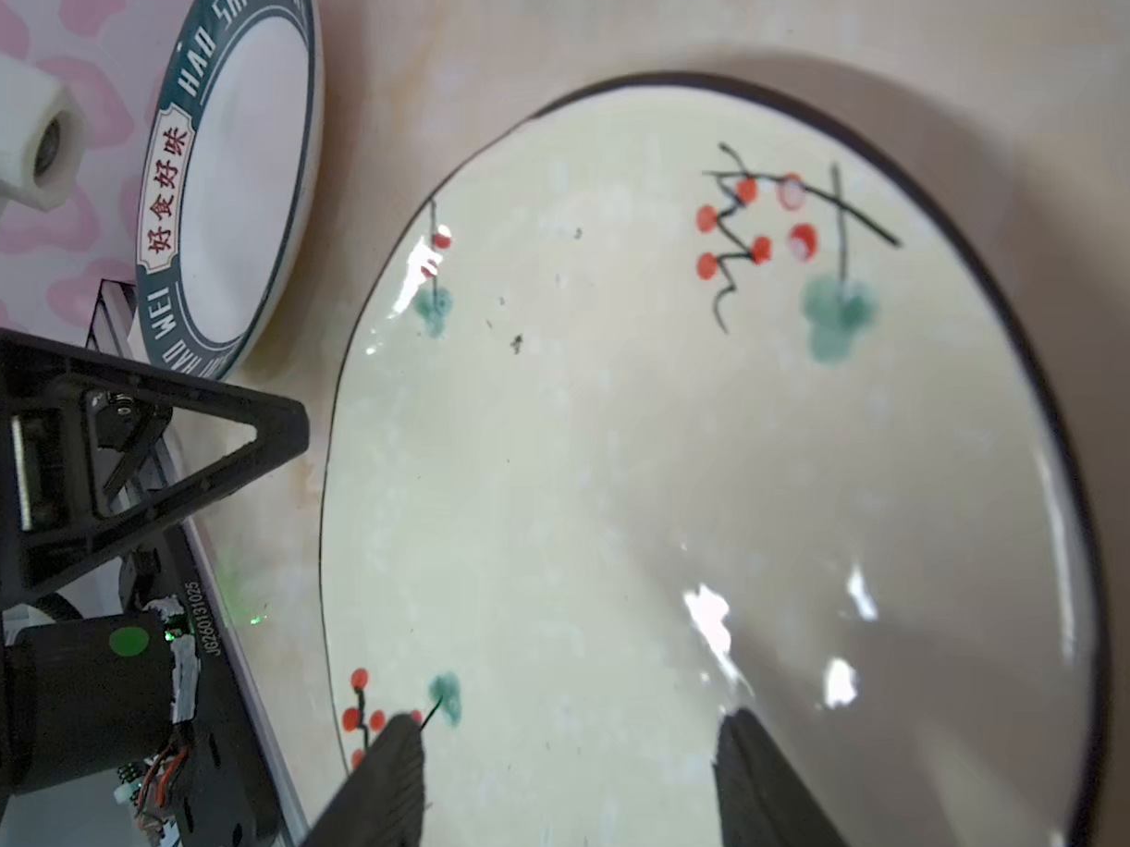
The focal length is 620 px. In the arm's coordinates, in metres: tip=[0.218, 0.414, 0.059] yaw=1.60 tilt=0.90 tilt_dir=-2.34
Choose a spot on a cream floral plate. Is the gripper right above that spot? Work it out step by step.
Cream floral plate: at (701, 471)
Going straight down, the gripper lands at: (691, 683)
Error right in the image ≈ 0.003 m
Error up in the image ≈ 0.040 m
Image right, in the arm's axes = (cos(yaw), sin(yaw)) = (cos(1.60), sin(1.60)) = (-0.029, 1.000)
Image up, in the arm's axes = (-sin(yaw), cos(yaw)) = (-1.000, -0.029)
Move = error right × image right + error up × image up = 0.003 × (-0.029, 1.000) + 0.040 × (-1.000, -0.029) = (-0.040, 0.002) m
Target = tip + move = (0.218, 0.414) + (-0.040, 0.002) = (0.178, 0.416) m
Distance to move = √((-0.040)² + 0.002²) = 0.040 m
Lined up (within 0.02 m)? 0.040 ≥ 0.02, so no
